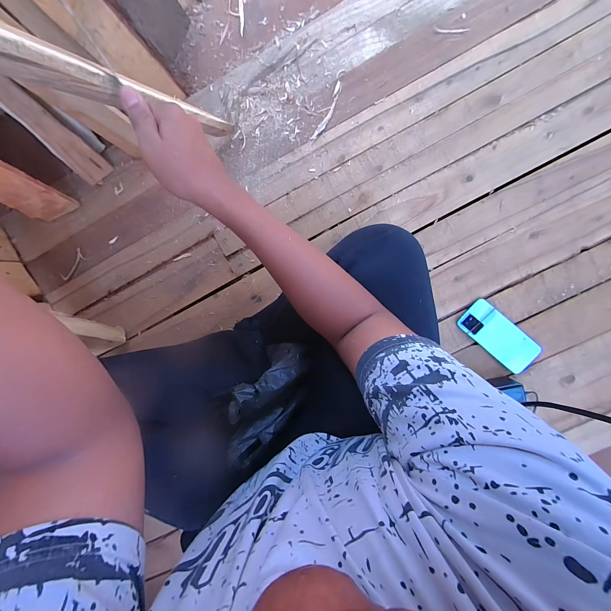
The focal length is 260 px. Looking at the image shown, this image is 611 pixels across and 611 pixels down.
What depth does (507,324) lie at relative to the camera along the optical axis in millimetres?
544

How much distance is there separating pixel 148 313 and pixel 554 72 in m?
0.97

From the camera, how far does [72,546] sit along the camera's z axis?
0.18 metres

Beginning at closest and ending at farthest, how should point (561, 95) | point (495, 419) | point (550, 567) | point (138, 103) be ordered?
1. point (550, 567)
2. point (495, 419)
3. point (138, 103)
4. point (561, 95)

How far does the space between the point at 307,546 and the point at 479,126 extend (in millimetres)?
726

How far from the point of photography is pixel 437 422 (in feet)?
0.65

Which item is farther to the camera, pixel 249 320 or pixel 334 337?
pixel 249 320

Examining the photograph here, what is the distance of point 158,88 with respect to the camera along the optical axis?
0.52m

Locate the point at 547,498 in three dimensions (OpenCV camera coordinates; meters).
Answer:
(0.130, 0.104, 0.143)

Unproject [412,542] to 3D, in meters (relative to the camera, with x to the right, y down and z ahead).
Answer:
(0.067, 0.149, 0.167)

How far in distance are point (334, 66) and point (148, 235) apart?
1.710 feet

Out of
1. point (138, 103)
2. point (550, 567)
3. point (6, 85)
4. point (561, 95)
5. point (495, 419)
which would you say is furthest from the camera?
point (561, 95)

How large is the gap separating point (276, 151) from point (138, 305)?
1.481 ft

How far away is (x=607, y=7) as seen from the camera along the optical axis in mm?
506

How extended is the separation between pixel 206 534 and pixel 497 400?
0.32 m

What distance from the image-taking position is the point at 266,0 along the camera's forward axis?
1.762 feet

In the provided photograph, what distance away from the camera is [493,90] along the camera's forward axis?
521 millimetres

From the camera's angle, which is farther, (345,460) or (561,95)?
(561,95)

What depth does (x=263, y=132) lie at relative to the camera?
551 millimetres

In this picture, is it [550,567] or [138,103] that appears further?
[138,103]

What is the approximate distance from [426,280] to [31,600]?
1.684ft

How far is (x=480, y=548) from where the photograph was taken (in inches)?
5.83

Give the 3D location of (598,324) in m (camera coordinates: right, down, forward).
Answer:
(0.607, 0.039, 0.548)
